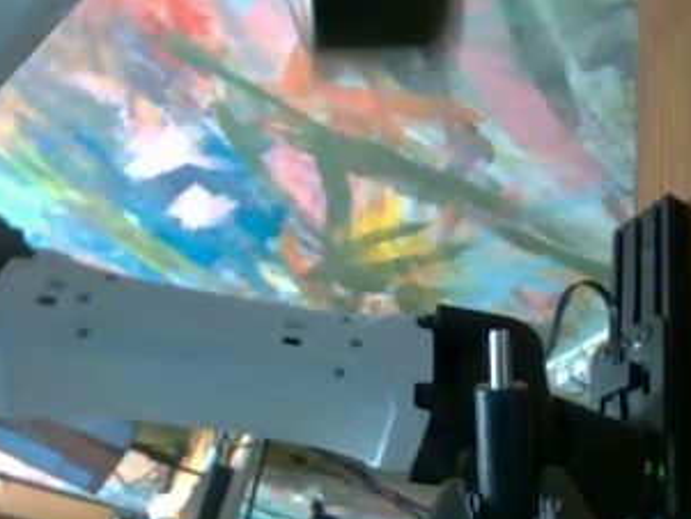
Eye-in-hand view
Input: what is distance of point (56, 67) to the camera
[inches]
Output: 45.8
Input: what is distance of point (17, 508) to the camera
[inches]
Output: 154.1
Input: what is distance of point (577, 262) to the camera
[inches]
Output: 47.1
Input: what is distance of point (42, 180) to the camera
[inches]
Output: 56.0
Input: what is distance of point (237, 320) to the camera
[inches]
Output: 14.0
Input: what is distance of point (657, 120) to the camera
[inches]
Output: 23.0
